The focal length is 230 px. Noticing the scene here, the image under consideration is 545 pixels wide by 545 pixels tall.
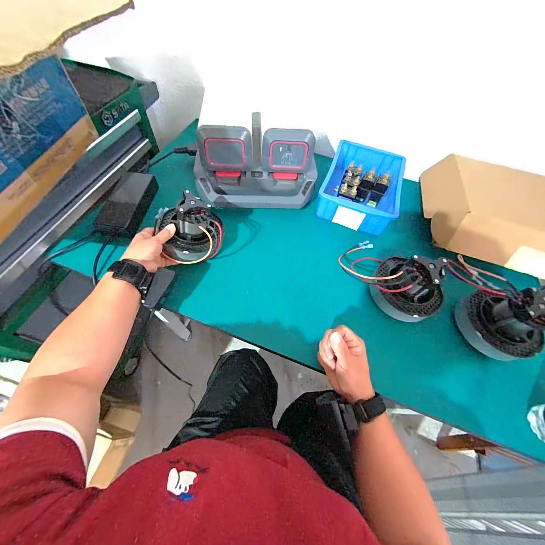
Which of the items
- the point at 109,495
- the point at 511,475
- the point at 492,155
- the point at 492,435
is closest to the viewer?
the point at 109,495

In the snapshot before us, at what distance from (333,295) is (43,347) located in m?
0.475

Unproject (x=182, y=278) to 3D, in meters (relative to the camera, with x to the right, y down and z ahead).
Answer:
(-0.176, 0.012, 0.456)

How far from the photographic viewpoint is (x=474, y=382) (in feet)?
1.348

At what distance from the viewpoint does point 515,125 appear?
0.878 m

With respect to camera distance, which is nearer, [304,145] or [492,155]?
[304,145]

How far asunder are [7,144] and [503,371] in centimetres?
83.7

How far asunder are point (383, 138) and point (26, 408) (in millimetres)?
1543

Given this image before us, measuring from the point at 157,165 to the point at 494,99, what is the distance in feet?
4.213

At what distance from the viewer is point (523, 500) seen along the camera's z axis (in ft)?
1.419

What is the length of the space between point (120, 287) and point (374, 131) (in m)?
1.353

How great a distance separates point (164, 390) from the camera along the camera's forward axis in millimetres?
1020

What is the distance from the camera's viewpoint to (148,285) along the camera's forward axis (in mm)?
382

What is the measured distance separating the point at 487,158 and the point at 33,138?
1.484m

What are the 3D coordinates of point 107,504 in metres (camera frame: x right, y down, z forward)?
(-0.115, 0.161, 0.162)

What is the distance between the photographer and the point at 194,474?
206mm

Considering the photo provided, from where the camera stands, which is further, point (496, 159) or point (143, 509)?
point (496, 159)

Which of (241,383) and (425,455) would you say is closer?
(241,383)

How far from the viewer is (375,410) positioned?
338 mm

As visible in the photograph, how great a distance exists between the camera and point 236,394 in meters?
0.541

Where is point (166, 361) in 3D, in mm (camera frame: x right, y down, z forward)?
(-514, 434, 1128)

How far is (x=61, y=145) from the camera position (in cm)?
39.0

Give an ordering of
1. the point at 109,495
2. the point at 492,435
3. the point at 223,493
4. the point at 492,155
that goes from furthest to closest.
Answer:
the point at 492,155 → the point at 492,435 → the point at 223,493 → the point at 109,495
